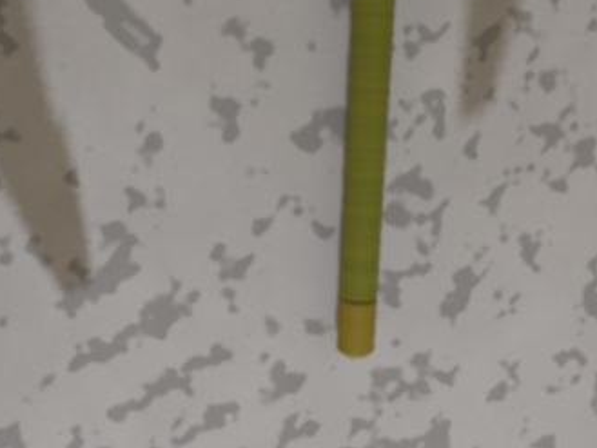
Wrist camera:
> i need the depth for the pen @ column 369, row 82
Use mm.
Close to 141 millimeters.
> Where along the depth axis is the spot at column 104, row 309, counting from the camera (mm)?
145 millimeters or so.
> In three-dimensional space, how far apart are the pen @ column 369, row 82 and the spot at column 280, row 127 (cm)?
1.9 centimeters
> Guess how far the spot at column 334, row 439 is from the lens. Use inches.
6.5 inches from the camera.
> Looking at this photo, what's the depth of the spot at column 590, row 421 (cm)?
It's about 18.5 centimeters away.
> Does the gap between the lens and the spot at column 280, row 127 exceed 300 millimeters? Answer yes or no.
No
